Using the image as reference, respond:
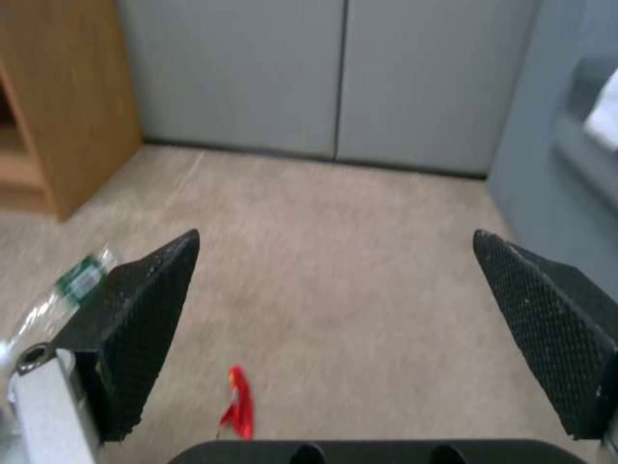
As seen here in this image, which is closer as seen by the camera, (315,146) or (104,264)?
(104,264)

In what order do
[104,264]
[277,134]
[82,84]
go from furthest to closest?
[277,134] → [82,84] → [104,264]

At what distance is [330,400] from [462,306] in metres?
0.269

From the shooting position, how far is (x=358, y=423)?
38.2cm

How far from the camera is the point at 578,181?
50.5 centimetres

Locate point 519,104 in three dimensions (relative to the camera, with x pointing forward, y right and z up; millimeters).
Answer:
(691, 469, 210)

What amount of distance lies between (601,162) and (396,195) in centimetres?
38.6

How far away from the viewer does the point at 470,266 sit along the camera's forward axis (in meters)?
0.597

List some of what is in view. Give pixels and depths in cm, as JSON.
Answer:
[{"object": "bottle", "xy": [67, 289], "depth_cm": 43.6}]

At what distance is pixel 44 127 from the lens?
59.4cm

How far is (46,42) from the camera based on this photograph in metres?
0.586

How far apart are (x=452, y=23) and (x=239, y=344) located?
665 mm

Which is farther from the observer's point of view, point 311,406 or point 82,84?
point 82,84

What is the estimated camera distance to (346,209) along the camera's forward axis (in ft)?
2.364

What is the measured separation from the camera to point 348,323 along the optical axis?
489mm

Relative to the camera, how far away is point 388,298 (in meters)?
0.530

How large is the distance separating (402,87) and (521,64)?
261 millimetres

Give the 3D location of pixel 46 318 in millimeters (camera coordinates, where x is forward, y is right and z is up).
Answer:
(420, -356, -89)
